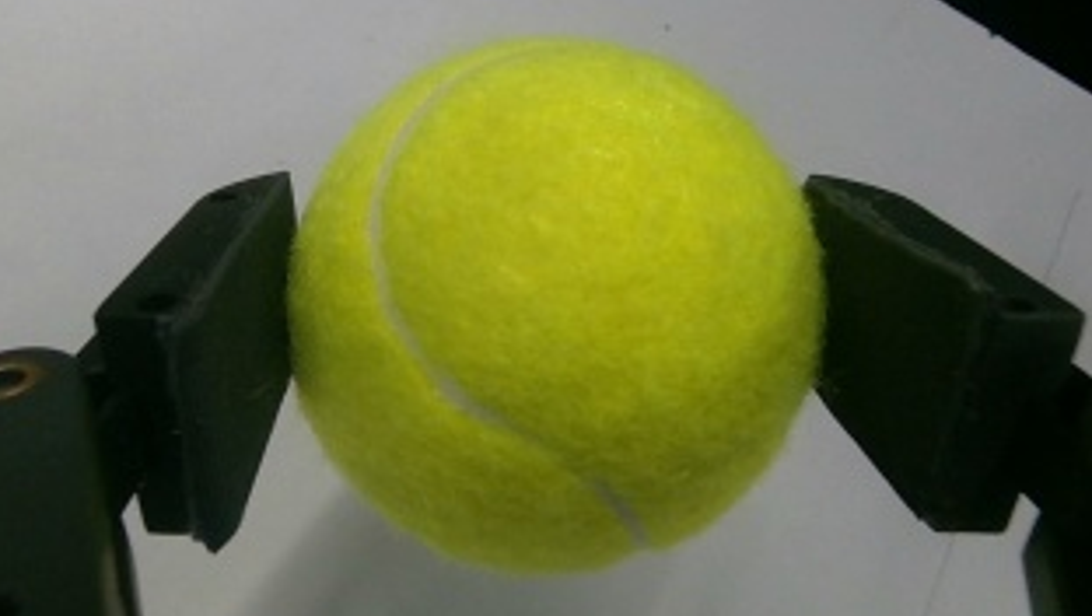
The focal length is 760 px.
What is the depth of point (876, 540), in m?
0.187
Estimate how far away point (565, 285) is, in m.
0.085
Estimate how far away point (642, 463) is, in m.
0.087
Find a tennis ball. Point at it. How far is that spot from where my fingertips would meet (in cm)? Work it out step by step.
Where the fingertips would meet: pixel (530, 260), depth ≈ 10.8 cm
Tennis ball: pixel (554, 264), depth ≈ 8.6 cm
Forward = object depth − fingertip depth = 8.6 − 10.8 = -2.2 cm
Right of the fingertips ≈ 0.2 cm
Down from the fingertips ≈ 0.1 cm
Straight-line distance = √(forward² + right² + down²) = √((-2.2)² + 0.2² + 0.1²) = 2.2 cm
